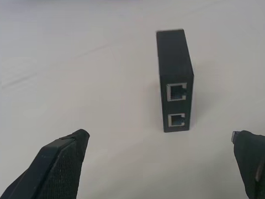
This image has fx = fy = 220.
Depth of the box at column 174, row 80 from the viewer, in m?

0.133 m

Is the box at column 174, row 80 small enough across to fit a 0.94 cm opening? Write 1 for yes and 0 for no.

0

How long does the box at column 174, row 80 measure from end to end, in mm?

74 mm

